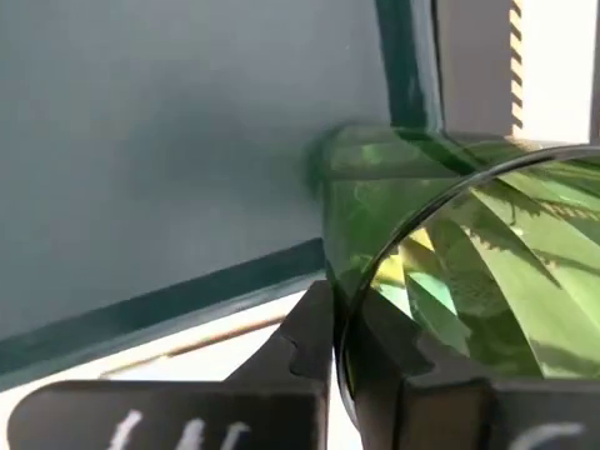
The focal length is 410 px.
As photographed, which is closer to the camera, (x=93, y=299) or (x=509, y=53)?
(x=93, y=299)

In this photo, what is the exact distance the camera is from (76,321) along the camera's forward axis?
0.220 m

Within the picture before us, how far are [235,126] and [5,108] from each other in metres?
0.106

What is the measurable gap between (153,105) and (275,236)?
0.097 m

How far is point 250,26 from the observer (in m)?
0.203

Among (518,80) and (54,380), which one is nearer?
(54,380)

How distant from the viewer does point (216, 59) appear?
0.203m

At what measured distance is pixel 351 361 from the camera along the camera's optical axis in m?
0.085

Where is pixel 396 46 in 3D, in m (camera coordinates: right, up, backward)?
(0.053, 0.098, -0.223)

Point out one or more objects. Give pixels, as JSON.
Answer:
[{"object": "cup", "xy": [515, 270]}]

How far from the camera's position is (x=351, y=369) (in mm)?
85

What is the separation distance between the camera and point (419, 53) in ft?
0.706

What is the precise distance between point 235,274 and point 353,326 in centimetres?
16.2

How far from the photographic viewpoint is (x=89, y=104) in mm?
192

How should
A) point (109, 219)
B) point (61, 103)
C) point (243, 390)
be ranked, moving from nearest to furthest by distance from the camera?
1. point (243, 390)
2. point (61, 103)
3. point (109, 219)

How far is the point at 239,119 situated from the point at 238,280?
3.59 inches

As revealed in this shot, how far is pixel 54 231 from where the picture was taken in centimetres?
20.3

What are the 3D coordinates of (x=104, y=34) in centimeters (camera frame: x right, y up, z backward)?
(-9.1, 8.9, -18.5)
